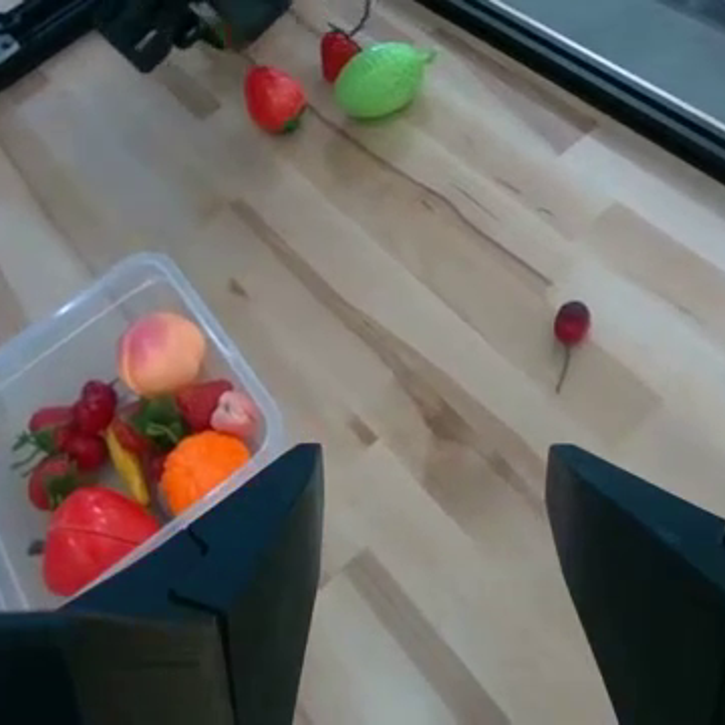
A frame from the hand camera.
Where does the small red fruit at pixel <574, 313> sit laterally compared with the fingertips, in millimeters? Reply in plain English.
The left/right displacement of the small red fruit at pixel <574, 313> relative to the tool tip is 95 millimeters to the right.
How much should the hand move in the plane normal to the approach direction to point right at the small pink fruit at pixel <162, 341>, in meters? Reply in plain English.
To center the small pink fruit at pixel <162, 341> on the tool axis, the gripper moves 0.147 meters to the left and 0.071 meters down.
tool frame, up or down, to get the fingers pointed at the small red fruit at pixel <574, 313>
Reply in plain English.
For pointing at the small red fruit at pixel <574, 313>, the required vertical shift in the gripper's frame is down.
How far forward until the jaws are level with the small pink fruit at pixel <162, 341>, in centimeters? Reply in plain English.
The approach depth from the fingertips to the small pink fruit at pixel <162, 341> is about 27.4 centimeters.
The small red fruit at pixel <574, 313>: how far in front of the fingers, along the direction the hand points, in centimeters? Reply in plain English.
Depth-wise, along the approach, the small red fruit at pixel <574, 313> lies in front of the fingers by 26.9 centimeters.
